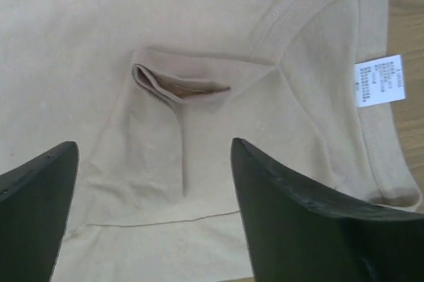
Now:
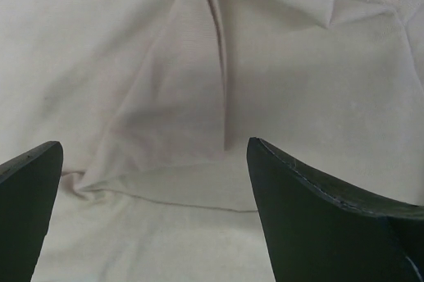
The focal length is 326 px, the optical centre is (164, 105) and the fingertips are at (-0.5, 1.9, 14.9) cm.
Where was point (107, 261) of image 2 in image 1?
out of view
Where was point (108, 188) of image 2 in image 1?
[82, 225]
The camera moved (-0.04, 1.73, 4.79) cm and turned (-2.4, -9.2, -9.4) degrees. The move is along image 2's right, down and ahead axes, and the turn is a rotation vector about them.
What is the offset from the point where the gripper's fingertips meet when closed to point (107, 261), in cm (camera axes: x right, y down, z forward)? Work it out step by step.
Same point in image 1: out of view, so can't triangulate
Depth: about 22.9 cm
Right of the camera: about -4.1 cm
Down from the camera: about 11.1 cm
Offset = (right, down, depth) - fingertips = (-4.1, 11.1, 22.9) - (-0.5, 1.9, 14.9) = (-3.6, 9.2, 8.0) cm
Between the fingers? no
